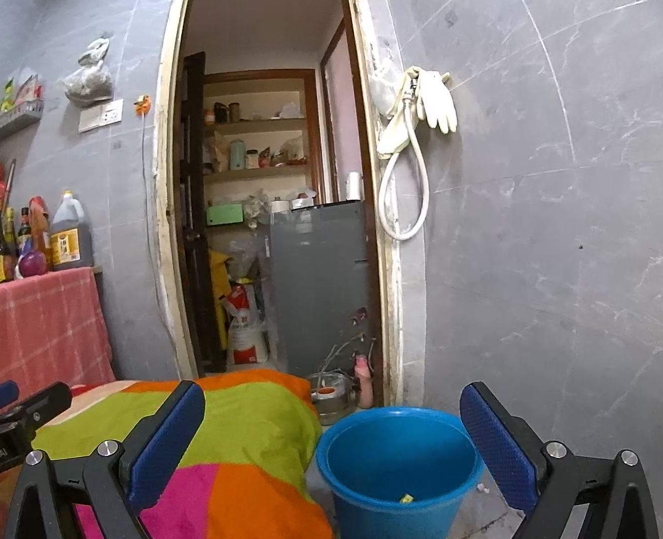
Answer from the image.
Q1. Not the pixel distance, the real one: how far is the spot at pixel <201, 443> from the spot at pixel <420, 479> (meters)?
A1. 0.454m

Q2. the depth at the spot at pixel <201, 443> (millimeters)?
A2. 307mm

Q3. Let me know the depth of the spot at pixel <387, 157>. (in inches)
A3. 34.0in

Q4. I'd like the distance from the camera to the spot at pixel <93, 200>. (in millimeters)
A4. 728mm

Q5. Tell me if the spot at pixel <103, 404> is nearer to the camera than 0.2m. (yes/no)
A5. no

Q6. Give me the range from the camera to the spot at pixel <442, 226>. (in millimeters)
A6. 905mm

